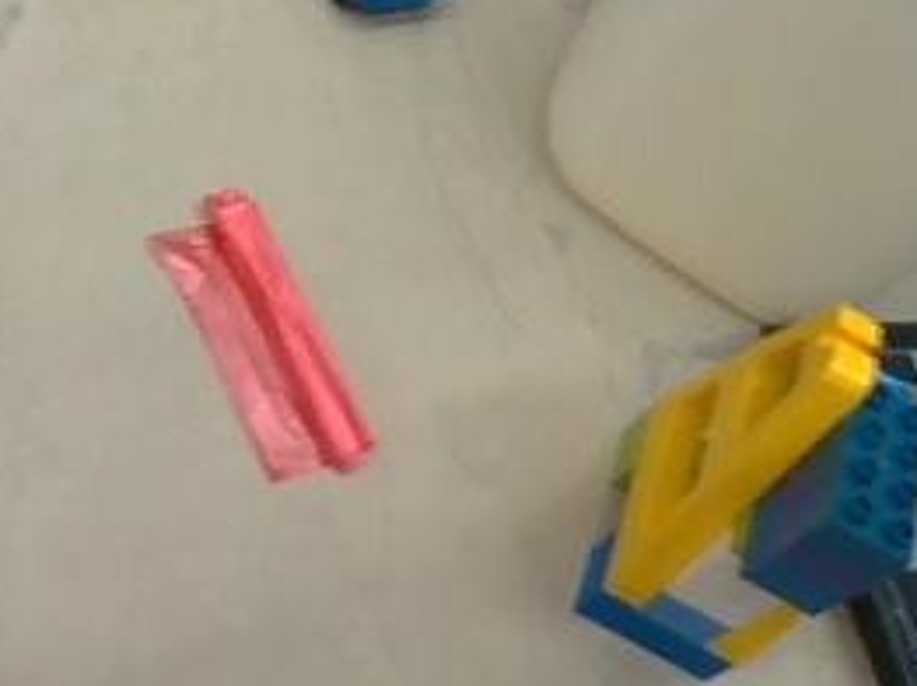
the small red scrap width, estimated: 4.2 centimetres
